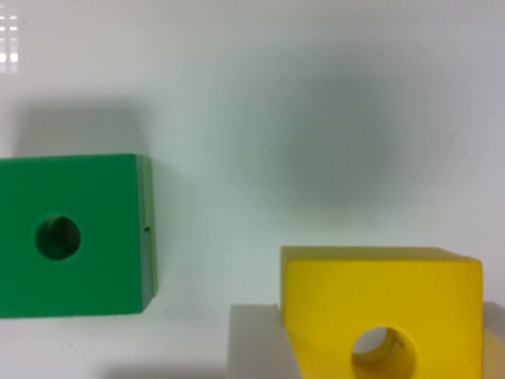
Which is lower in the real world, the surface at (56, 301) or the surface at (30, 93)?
the surface at (30, 93)

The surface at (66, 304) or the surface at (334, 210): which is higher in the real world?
the surface at (66, 304)

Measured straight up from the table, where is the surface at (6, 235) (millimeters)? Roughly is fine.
29mm

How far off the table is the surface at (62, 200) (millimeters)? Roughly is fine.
28mm

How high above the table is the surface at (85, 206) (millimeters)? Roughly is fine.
29mm

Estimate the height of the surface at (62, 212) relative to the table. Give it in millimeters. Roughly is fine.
29mm

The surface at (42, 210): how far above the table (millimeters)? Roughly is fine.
29mm

